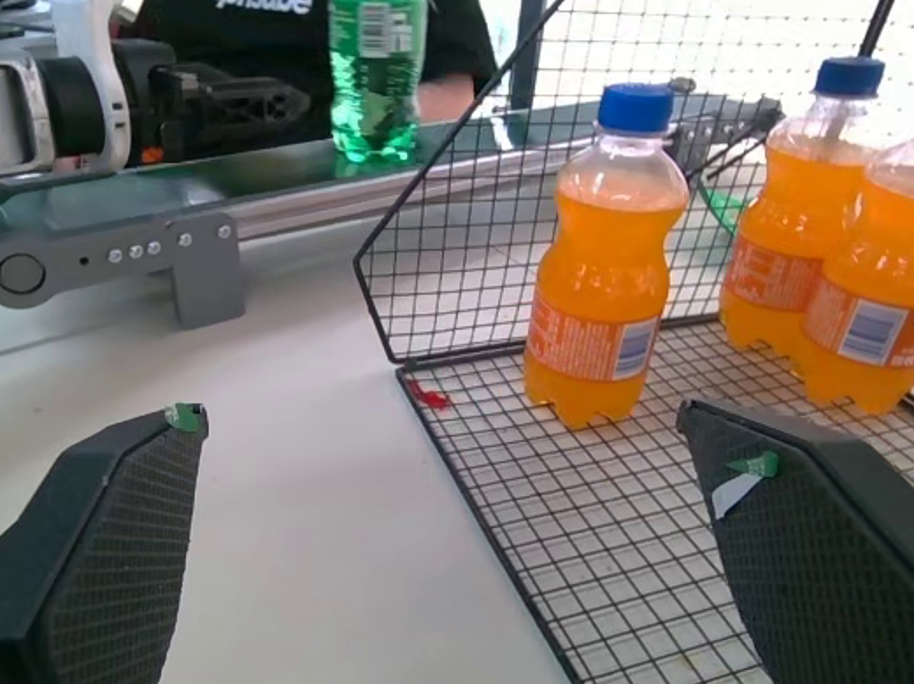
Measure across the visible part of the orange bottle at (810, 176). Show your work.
Actual span ≈ 15.1 cm
Endpoints: (754, 342), (851, 58)
Span in pixels = √((851 − 754)² + (342 − 58)²) = 300 px
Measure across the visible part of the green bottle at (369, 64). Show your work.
Actual span ≈ 6.0 cm
Endpoints: (332, 64), (421, 64)
Span in pixels = 421 − 332 = 89 px
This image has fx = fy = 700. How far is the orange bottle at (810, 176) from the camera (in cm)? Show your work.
Distance = focal length × actual span / span in pixels = 700 × 15.1 / 300 = 35.2 cm
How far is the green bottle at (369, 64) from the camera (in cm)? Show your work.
Distance = focal length × actual span / span in pixels = 700 × 6.0 / 89 = 47.2 cm
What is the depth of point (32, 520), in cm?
6.7
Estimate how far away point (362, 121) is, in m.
0.473
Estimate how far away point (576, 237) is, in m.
0.308
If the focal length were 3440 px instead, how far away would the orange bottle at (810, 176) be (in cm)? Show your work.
Distance = focal length × actual span / span in pixels = 3440 × 15.1 / 300 = 173.1 cm
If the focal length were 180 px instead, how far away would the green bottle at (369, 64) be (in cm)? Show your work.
Distance = focal length × actual span / span in pixels = 180 × 6.0 / 89 = 12.1 cm
